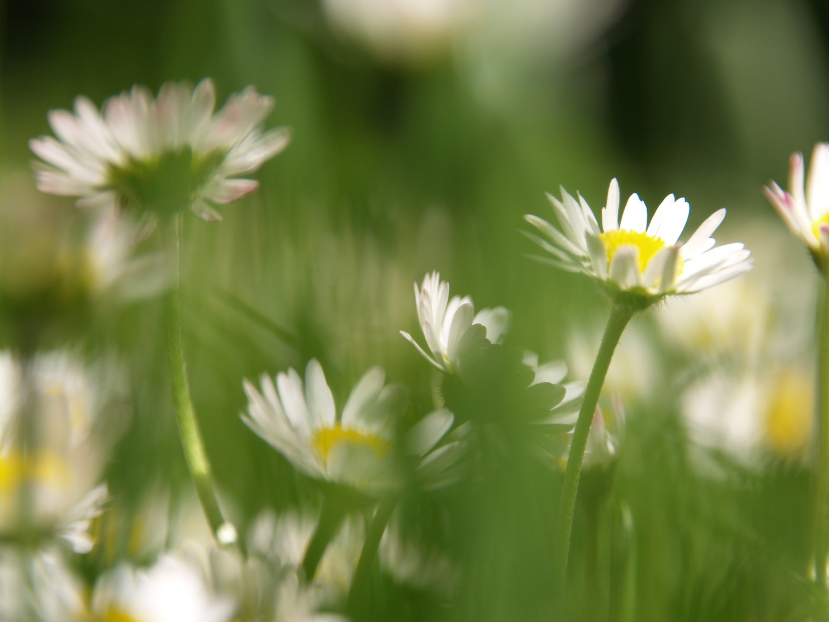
Input: Guess the length of the daisy seen from below at (158, 150).
Output: 2.3 cm
Input: Guess how far the daisy seen from below at (158, 150) is from the lens.
Output: 10.7 cm
Input: How far does the green flower stem at (189, 411) lie from the point of view of this shot?
Output: 10.0 cm
